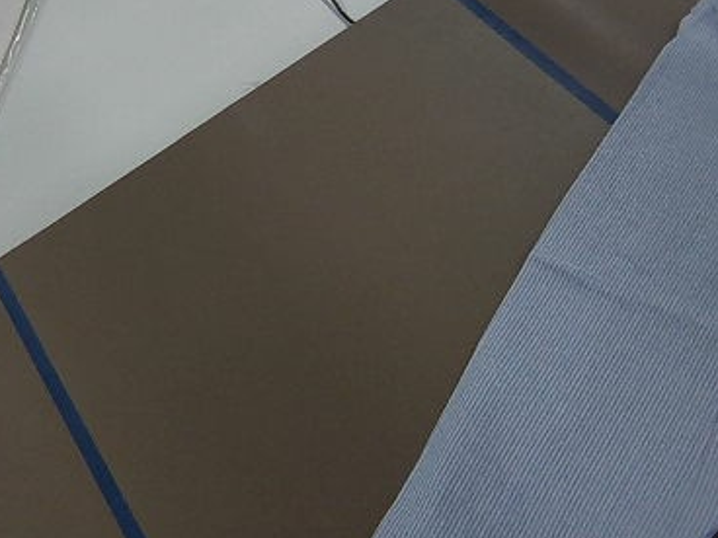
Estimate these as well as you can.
1. Which is nearer to us in this shot, point 324,262 or point 424,507?
point 424,507
2. is point 518,59 behind point 586,310 depth-wise
Yes or no?
yes
3. What is the Euclidean distance between point 424,507 and point 527,112, in m?
0.277m
4. depth from camera for point 418,229
Give it in m.
0.597m
5. From where this photo was taken, how far away is point 527,112, in m?
0.627m
6. Checking: how far is point 625,100 from my camera right now, in m?
0.619m
7. How far is point 586,310 located from point 518,59, in m?
0.199m
